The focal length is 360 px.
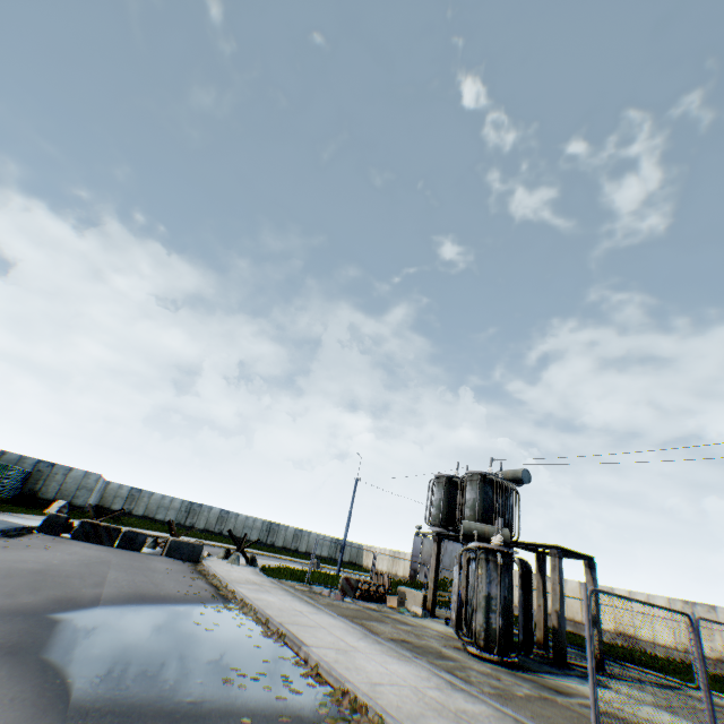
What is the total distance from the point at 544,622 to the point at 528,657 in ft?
11.3

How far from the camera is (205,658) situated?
6.11 meters

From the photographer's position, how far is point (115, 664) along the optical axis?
514cm

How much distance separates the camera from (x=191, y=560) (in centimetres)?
1875

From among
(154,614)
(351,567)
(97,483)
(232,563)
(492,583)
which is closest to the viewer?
(154,614)

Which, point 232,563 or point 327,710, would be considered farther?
point 232,563

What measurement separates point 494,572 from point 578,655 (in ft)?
30.2

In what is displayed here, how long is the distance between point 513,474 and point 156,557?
18198 mm

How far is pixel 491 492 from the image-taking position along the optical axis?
1777 cm

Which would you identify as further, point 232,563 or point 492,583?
point 232,563

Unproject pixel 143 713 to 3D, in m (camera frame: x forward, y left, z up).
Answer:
(4.10, 2.48, -3.98)

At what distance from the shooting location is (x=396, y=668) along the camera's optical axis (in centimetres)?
738

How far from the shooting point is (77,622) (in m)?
6.40

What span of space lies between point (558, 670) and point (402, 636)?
16.6 feet

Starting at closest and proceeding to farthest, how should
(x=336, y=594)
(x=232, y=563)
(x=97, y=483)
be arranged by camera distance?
(x=336, y=594)
(x=232, y=563)
(x=97, y=483)

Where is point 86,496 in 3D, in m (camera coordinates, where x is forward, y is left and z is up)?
(32.12, 24.45, -11.90)

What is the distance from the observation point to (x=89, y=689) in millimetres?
4332

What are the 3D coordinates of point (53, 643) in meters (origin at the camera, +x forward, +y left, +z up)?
(5.36, 4.57, -4.16)

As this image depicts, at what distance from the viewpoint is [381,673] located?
22.3ft

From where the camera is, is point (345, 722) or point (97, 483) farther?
point (97, 483)

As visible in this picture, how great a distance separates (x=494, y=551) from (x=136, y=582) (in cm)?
1092

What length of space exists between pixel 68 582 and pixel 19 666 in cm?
572

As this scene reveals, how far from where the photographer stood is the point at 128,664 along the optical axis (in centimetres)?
523
